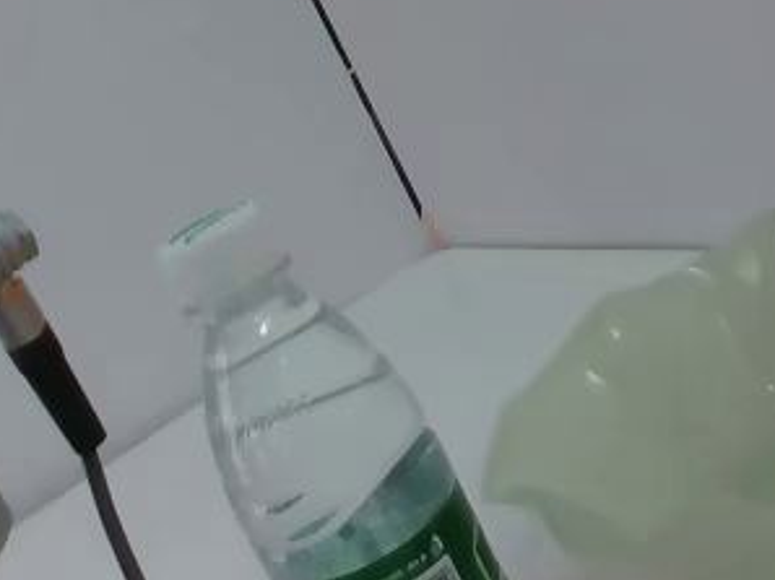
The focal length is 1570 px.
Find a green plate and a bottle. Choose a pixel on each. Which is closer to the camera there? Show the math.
Green plate: pixel (732, 412), depth ≈ 55.2 cm
Bottle: pixel (354, 529), depth ≈ 41.8 cm
Comparison: 41.8 < 55.2
Answer: bottle
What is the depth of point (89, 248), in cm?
89.3
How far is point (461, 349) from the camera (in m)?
0.789
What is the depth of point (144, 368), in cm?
90.5
